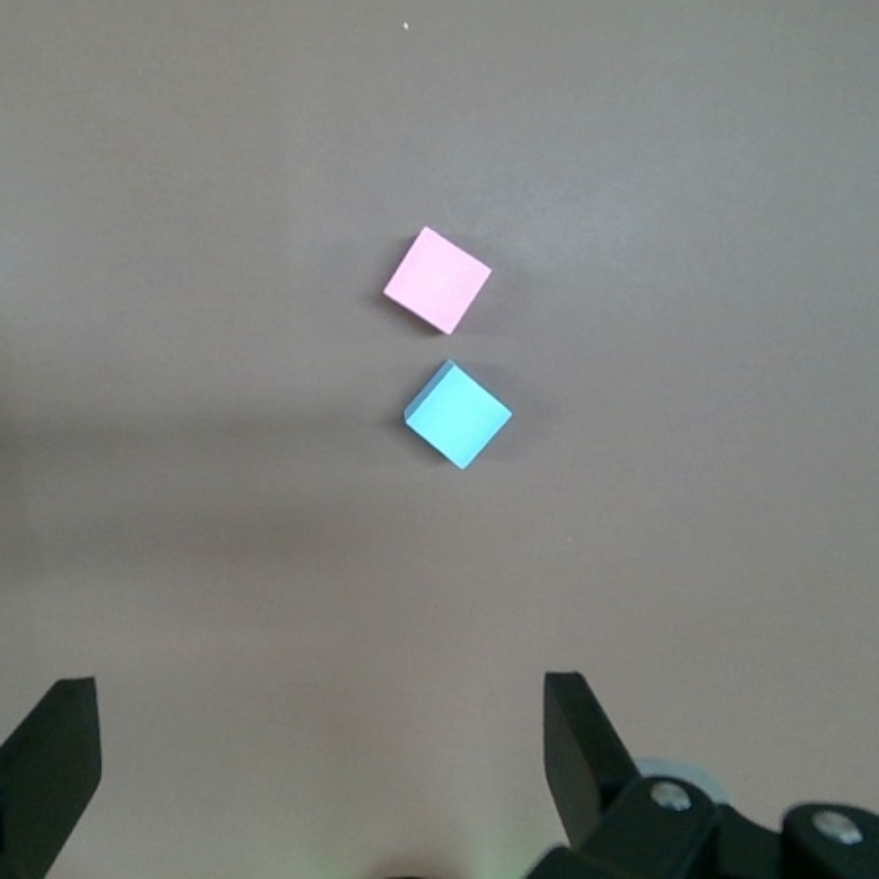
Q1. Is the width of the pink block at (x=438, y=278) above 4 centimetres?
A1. yes

